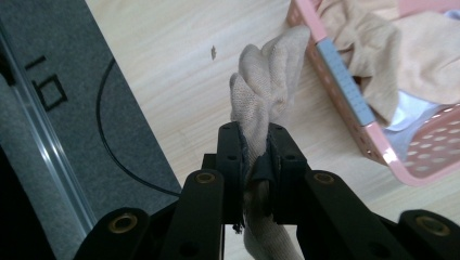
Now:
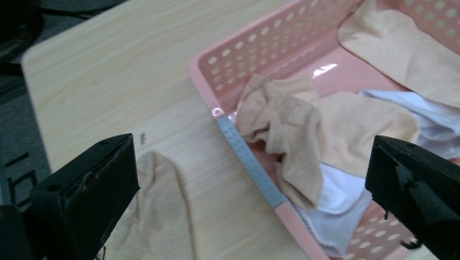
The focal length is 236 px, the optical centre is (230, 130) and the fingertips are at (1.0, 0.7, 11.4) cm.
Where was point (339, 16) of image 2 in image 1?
out of view
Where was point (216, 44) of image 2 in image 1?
out of view
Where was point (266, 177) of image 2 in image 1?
[360, 98]
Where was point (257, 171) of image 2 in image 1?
[354, 93]
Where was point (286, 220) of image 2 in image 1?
[374, 135]
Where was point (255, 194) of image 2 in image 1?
[322, 110]
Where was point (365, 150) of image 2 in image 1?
[438, 75]
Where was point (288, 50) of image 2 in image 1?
out of view
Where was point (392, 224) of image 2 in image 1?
[450, 142]
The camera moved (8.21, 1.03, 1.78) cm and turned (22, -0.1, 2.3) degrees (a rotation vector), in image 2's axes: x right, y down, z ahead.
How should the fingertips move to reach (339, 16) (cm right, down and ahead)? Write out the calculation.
Same point in image 1: out of view, so can't triangulate
Estimated depth ~ 28.4 cm
Right of the camera = (x - centre x) * depth / focal length = (339 - 230) * 28.4 / 236 = 13.1 cm
Down from the camera = (y - centre y) * depth / focal length = (16 - 130) * 28.4 / 236 = -13.7 cm
Offset = (right, down, depth) - fingertips = (13.1, -13.7, 28.4) - (1.0, 0.7, 11.4) = (12.1, -14.4, 17.0) cm
If I closed now, would that point be between the fingertips? no
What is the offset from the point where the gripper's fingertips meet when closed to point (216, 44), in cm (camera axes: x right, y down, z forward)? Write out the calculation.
Same point in image 1: out of view, so can't triangulate
Estimated depth ~ 21.3 cm
Right of the camera = (x - centre x) * depth / focal length = (216 - 230) * 21.3 / 236 = -1.3 cm
Down from the camera = (y - centre y) * depth / focal length = (44 - 130) * 21.3 / 236 = -7.8 cm
Offset = (right, down, depth) - fingertips = (-1.3, -7.8, 21.3) - (1.0, 0.7, 11.4) = (-2.3, -8.5, 9.9) cm
If I closed now, would that point be between the fingertips? no
